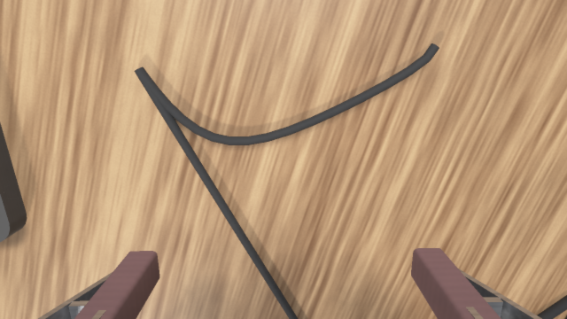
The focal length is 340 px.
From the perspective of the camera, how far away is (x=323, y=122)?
0.17 meters

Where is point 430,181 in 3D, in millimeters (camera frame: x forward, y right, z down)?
(176, 76, 11)

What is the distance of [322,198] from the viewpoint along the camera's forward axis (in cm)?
17.8

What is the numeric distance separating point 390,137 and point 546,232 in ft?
0.34

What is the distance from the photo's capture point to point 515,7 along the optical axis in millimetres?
154

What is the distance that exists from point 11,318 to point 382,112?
23.6 centimetres

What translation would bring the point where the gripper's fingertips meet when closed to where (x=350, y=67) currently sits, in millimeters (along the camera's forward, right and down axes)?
(65, 31, -72)

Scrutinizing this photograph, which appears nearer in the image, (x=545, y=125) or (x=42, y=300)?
(x=545, y=125)

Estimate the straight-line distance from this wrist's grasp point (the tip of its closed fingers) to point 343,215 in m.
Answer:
0.09

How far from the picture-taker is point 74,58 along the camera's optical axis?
0.16 metres

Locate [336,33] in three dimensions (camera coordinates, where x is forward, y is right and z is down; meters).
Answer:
(0.155, 0.024, -0.058)

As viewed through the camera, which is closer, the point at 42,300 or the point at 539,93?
the point at 539,93

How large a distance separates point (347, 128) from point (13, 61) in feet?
0.52

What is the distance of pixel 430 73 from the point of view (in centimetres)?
16.1

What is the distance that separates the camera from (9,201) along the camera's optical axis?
167mm

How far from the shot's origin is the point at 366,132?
0.17m

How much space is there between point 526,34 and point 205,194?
17.1 cm

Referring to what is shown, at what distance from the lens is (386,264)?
0.621 ft

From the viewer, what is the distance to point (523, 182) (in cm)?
17.7

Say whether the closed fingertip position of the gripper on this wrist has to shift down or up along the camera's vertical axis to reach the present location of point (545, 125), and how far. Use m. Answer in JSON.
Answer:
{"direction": "up", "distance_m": 0.046}

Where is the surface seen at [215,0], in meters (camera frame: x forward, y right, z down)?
(0.151, -0.030, -0.071)

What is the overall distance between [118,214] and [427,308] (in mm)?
181

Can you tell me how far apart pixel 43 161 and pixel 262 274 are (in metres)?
0.13

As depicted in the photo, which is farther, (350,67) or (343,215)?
(343,215)

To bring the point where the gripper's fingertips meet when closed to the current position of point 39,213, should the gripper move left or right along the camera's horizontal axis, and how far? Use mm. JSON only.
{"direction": "left", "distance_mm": 128}
